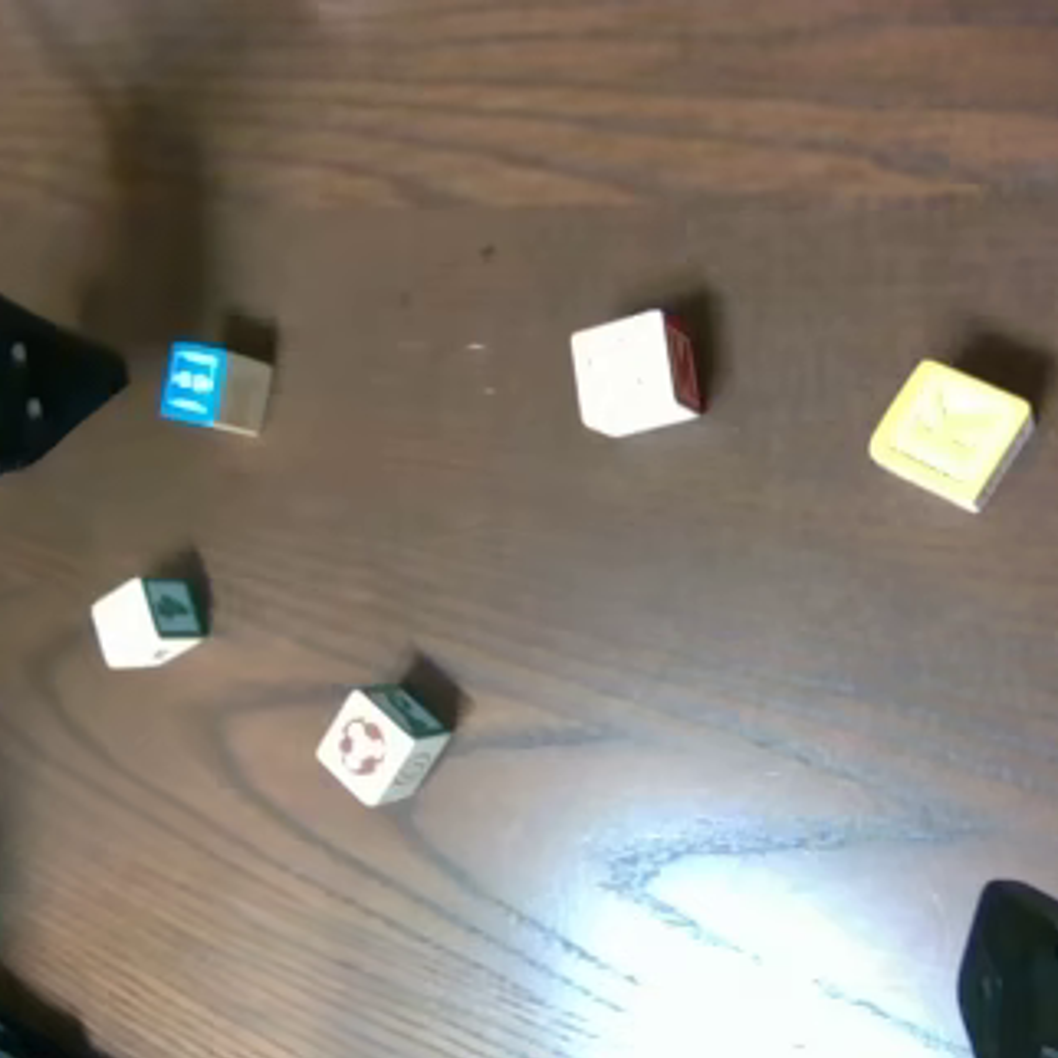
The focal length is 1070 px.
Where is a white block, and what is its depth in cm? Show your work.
Pixel: (382, 740)
Edges: (341, 782), (418, 705)
Apparent size = √((418 − 341)² + (782 − 705)²) = 109 px
Actual size ≈ 3.8 cm
Distance from the camera = focal length × actual size / apparent size = 1070 × 3.8 / 109 = 37.3 cm
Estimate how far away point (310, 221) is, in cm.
43.4
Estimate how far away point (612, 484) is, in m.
0.361
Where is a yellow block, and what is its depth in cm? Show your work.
Pixel: (954, 428)
Edges: (893, 404), (1007, 461)
Apparent size = √((1007 − 893)² + (461 − 404)²) = 127 px
Actual size ≈ 3.2 cm
Distance from the camera = focal length × actual size / apparent size = 1070 × 3.2 / 127 = 27.0 cm
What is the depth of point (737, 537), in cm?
33.9
